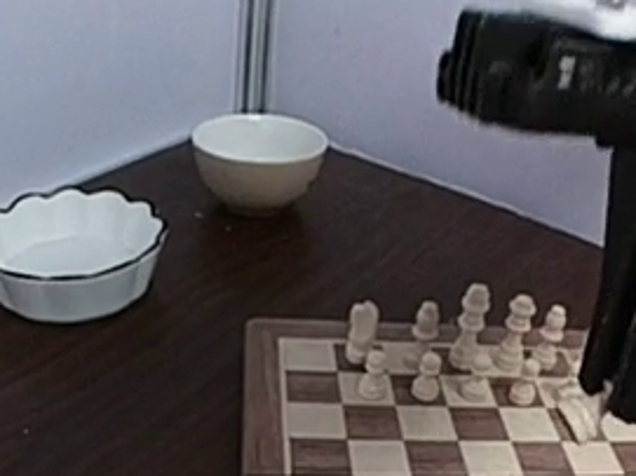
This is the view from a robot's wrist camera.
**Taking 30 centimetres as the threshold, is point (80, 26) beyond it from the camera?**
yes

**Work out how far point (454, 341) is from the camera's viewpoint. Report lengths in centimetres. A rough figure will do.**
around 50 centimetres

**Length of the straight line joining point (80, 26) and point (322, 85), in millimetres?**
around 302 millimetres

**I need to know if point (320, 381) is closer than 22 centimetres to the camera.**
no

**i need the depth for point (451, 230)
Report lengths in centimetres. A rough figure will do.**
around 70 centimetres

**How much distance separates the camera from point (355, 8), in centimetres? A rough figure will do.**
around 85 centimetres

